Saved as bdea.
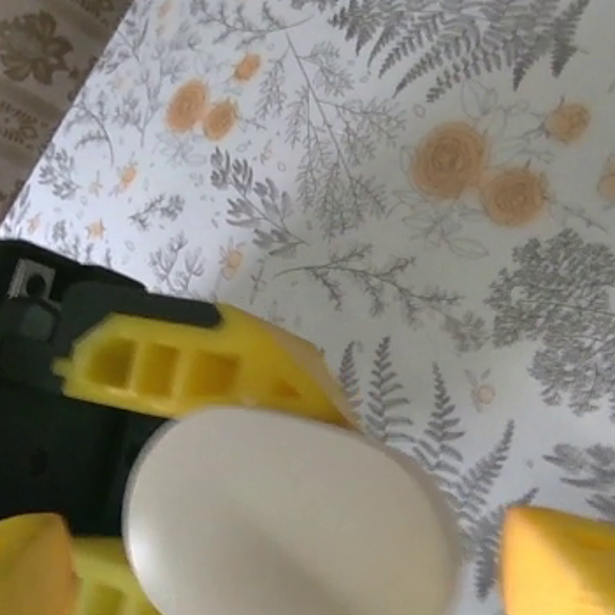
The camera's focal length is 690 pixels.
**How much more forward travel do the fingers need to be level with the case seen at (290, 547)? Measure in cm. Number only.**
1.3

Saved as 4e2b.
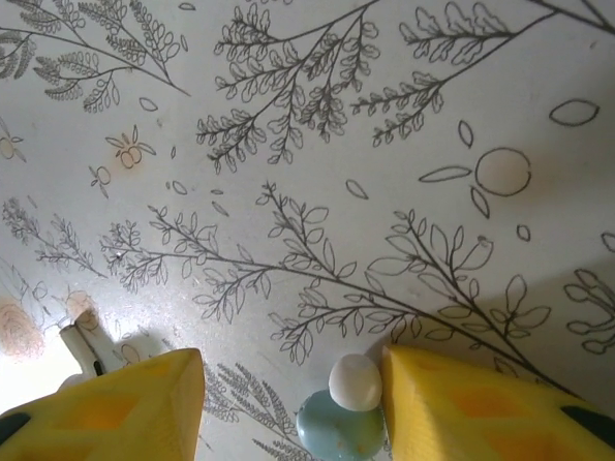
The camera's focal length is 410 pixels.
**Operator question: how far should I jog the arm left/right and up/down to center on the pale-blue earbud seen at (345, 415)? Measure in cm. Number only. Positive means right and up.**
1.2, -1.0

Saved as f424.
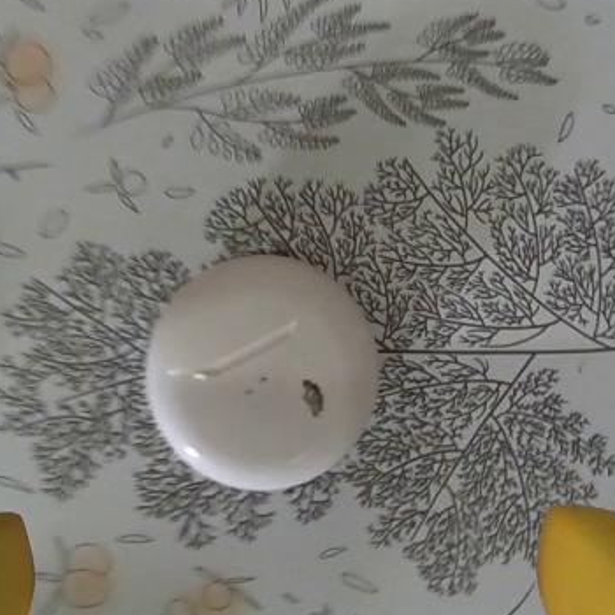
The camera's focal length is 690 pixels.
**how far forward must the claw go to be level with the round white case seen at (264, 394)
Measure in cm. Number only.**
4.6

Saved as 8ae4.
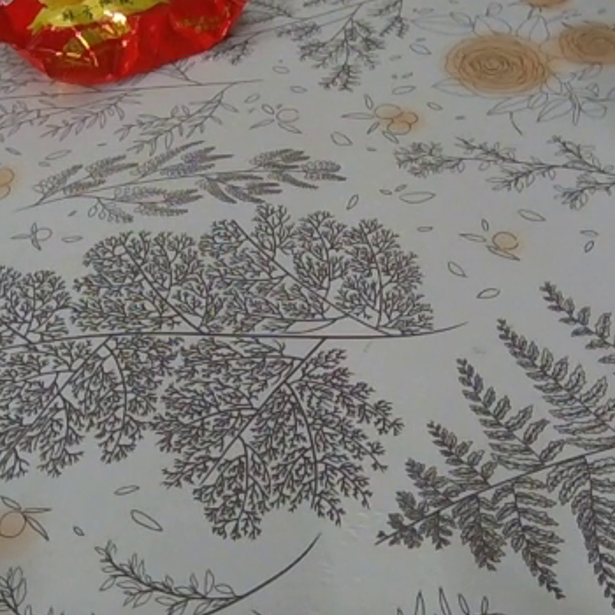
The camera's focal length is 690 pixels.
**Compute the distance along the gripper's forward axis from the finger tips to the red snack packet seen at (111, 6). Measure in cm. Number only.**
22.1

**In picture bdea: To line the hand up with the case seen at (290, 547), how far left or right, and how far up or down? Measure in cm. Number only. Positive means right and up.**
0.1, -1.4

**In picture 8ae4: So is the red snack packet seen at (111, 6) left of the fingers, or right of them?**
left

